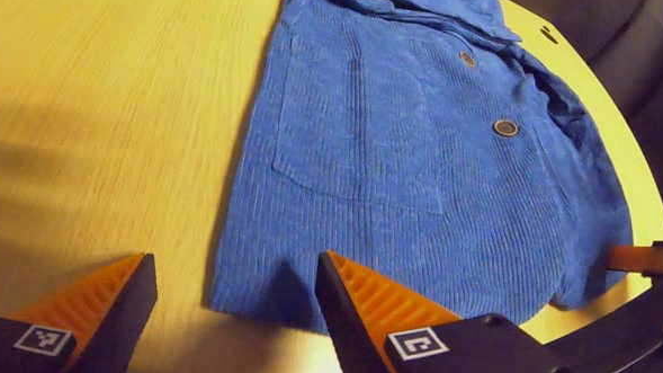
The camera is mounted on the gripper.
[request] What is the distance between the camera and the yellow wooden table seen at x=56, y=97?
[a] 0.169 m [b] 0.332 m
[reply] a
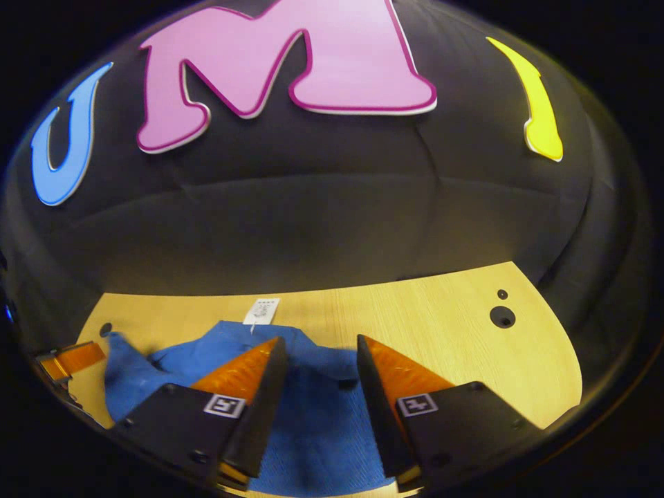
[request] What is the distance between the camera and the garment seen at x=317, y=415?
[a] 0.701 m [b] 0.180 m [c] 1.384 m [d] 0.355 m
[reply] b
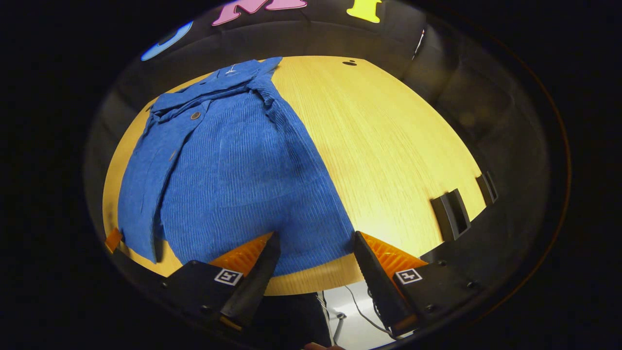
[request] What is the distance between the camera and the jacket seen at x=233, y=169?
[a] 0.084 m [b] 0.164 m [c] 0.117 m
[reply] b
